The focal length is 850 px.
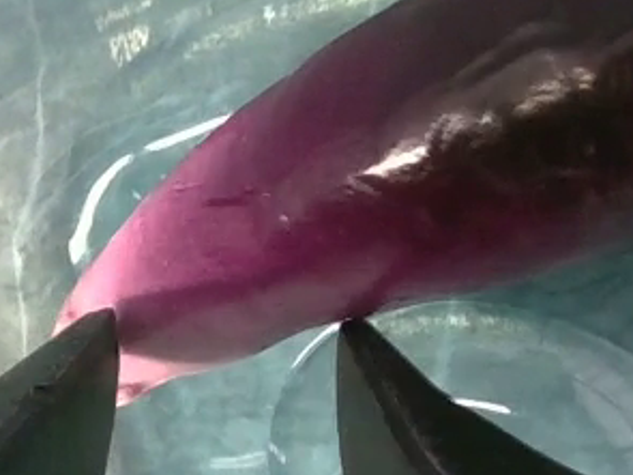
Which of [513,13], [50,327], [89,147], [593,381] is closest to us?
[513,13]

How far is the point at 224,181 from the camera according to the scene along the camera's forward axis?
5.01 inches

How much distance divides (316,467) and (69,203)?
8.3 cm

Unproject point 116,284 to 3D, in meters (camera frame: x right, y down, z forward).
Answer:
(-0.035, 0.008, 0.145)

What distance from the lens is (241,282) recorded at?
128 millimetres

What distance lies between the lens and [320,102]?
11.8 centimetres

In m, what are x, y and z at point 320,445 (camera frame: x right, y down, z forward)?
(0.001, 0.047, 0.190)

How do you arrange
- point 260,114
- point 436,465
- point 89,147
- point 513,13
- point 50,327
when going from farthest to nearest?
point 50,327 > point 89,147 > point 260,114 > point 513,13 > point 436,465

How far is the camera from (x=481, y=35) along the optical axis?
4.13 inches

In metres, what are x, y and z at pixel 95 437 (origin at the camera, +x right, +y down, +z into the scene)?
(-0.035, 0.032, 0.131)

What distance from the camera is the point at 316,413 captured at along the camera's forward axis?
187 mm

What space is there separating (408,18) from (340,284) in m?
0.038

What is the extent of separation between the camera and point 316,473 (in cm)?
19.3

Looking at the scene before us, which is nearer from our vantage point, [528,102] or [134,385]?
[528,102]

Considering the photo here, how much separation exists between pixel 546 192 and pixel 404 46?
2.6cm

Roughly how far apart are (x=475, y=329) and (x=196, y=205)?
0.064m

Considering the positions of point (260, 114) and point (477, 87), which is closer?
point (477, 87)

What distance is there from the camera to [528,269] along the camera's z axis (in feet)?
0.384

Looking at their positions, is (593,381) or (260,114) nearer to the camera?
(260,114)

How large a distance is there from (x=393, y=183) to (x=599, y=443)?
83 mm

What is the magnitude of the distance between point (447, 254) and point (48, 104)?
0.362 feet

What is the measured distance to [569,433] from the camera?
0.166 metres

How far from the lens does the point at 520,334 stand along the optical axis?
16.2 centimetres
